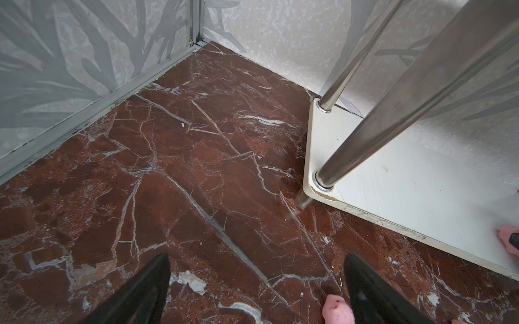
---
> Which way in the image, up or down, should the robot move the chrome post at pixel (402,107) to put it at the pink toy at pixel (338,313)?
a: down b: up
a
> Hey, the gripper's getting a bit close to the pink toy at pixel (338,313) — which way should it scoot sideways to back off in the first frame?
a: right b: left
b
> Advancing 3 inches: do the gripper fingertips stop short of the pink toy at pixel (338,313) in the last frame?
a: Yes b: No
b
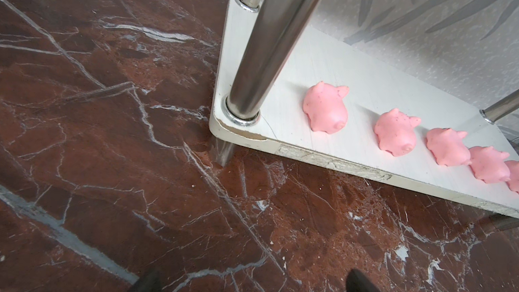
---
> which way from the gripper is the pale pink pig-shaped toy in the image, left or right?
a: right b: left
a
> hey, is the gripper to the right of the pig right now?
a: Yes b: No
b
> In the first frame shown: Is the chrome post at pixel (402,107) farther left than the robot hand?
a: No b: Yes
a
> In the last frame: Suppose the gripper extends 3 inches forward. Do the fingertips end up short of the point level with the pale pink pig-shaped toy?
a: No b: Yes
b
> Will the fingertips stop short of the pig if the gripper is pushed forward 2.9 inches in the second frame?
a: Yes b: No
a
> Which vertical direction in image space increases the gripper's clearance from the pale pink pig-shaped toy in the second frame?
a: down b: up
a
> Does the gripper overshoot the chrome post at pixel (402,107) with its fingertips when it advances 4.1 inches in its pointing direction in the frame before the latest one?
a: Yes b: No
a
